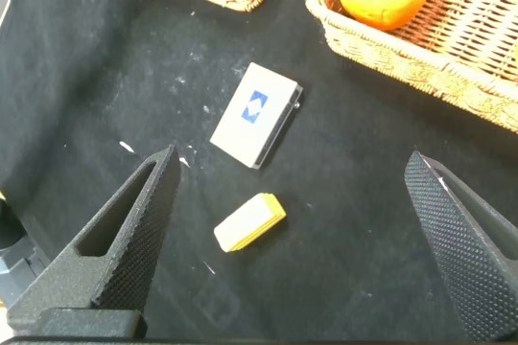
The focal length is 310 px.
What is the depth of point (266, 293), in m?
0.32
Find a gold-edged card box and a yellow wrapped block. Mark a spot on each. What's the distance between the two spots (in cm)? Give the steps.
Gold-edged card box: at (256, 115), depth ≈ 32.8 cm
Yellow wrapped block: at (249, 222), depth ≈ 30.0 cm
Gap across the image ≈ 10.9 cm
Depth gap = 32.8 - 30.0 = 2.8 cm
Straight-line distance = √(gap across the image² + depth gap²) = √(10.9² + 2.8²) = 11.3 cm
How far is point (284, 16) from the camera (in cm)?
34.6
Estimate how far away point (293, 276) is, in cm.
30.6
